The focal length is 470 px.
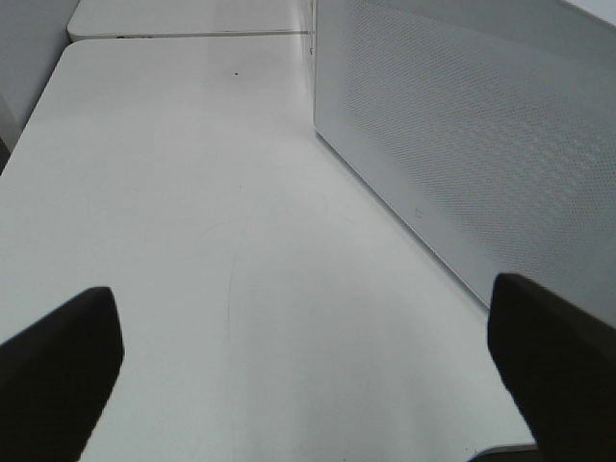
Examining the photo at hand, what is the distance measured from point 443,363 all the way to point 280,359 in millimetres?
122

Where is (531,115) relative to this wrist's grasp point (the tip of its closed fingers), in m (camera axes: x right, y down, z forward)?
(0.132, -0.087, 0.159)

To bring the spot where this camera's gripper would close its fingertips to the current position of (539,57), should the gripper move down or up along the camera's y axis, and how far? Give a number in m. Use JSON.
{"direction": "up", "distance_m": 0.115}

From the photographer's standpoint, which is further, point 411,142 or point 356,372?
point 411,142

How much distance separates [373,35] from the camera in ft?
1.264

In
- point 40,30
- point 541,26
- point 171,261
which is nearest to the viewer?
point 541,26

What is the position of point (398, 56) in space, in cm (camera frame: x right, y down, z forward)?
(7.1, -11.8, 36.6)

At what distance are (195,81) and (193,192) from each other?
207 mm

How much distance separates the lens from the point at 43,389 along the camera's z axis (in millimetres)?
89

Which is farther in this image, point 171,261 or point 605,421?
point 171,261

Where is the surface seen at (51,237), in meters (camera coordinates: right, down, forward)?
(-0.239, 0.026, 0.450)

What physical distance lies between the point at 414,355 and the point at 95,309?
29.9 centimetres

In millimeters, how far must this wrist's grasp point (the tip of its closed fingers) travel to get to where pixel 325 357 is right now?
255

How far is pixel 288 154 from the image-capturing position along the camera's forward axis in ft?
1.708

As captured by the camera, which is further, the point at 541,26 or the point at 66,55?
the point at 66,55

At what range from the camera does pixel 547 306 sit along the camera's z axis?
0.325 ft

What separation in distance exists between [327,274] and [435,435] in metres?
0.148

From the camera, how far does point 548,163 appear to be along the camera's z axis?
11.07 inches

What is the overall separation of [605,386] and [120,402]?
13.29 inches

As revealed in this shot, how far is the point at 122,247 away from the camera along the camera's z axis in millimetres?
439

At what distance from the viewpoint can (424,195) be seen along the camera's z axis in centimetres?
40.6

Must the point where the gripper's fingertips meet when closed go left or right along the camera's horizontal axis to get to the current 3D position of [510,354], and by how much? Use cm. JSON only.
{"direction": "right", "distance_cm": 4.8}

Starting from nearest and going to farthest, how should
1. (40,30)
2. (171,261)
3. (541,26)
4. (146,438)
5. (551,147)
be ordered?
(541,26)
(551,147)
(146,438)
(171,261)
(40,30)

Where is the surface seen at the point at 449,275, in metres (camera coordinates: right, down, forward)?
(0.123, 0.057, 0.411)

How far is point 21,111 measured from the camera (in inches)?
22.67

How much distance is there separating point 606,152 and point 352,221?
238mm

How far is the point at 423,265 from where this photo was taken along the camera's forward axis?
417mm
